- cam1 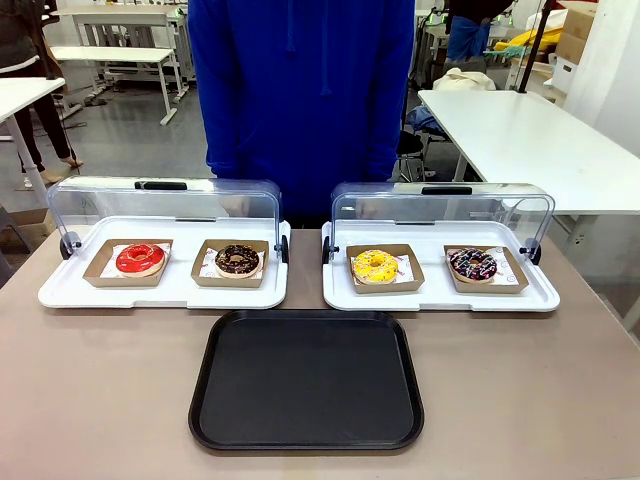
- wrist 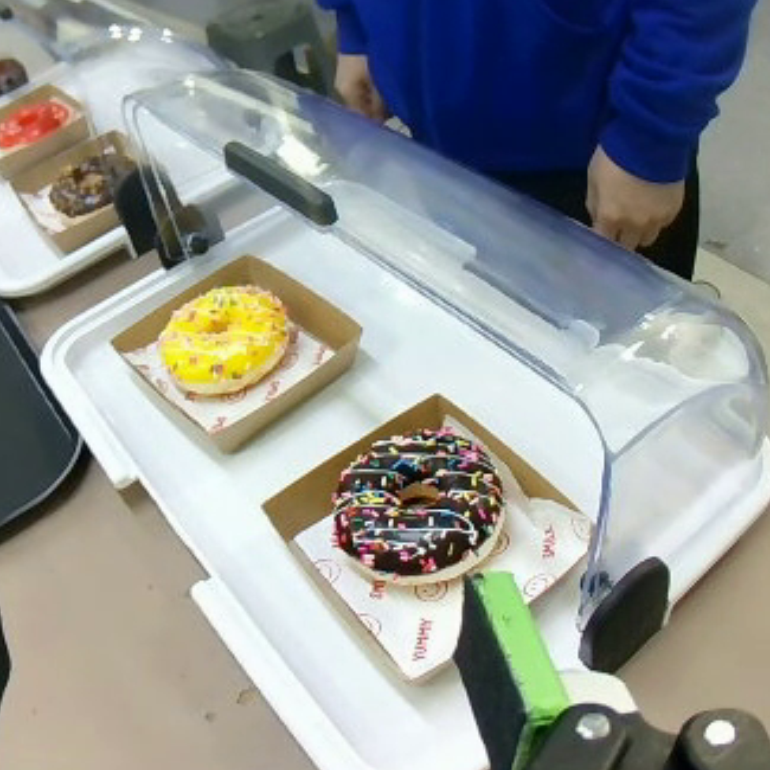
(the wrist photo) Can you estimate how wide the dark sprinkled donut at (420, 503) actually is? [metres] About 0.093 meters, judging by the image.
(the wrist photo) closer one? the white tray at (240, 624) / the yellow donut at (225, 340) the white tray
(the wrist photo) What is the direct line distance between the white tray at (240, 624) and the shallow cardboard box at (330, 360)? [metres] Roughly 0.189 meters.
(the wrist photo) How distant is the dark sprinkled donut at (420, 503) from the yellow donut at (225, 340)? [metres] Somewhere around 0.197 meters.
